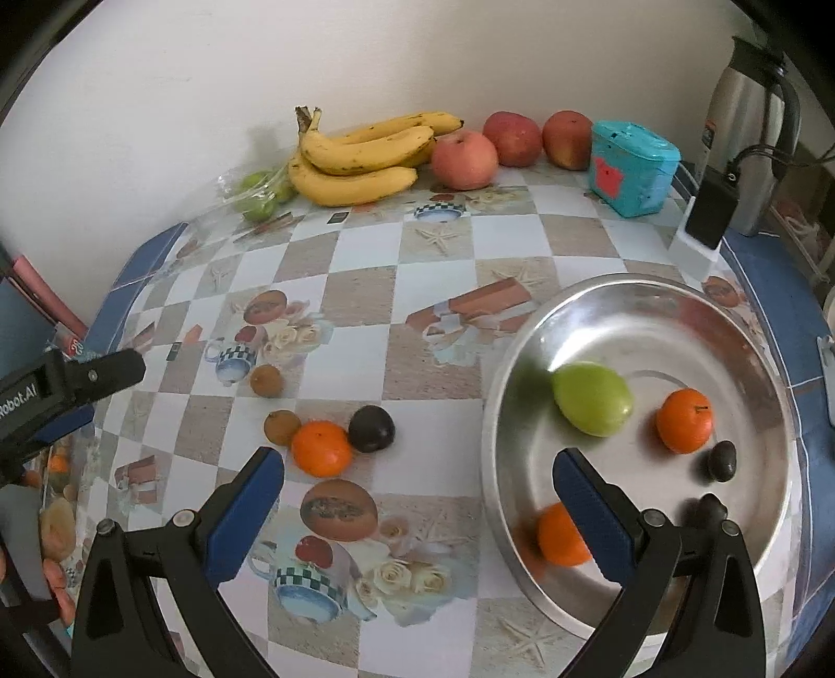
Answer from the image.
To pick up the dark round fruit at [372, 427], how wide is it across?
2.8 centimeters.
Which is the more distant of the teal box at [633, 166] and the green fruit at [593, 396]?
The teal box.
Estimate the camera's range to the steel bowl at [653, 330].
18.8 centimeters.
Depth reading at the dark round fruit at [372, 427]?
18.3 centimeters.
